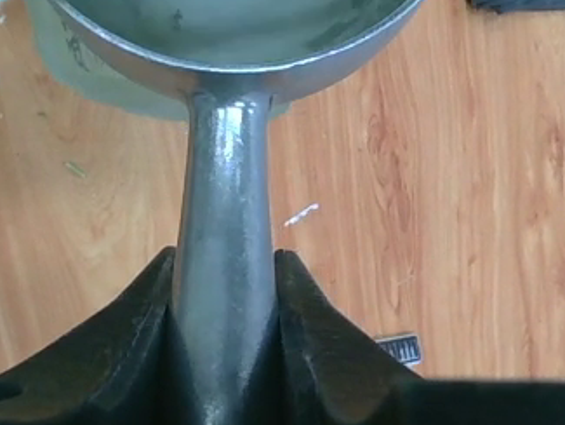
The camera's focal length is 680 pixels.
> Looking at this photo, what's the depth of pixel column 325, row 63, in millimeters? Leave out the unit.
116
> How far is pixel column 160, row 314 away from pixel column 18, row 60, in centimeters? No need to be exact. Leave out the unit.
22
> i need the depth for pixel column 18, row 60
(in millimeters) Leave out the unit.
291
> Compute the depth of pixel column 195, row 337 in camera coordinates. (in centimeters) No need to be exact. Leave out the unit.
10
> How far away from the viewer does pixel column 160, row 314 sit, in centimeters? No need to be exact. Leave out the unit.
11
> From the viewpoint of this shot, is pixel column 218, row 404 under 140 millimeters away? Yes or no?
yes
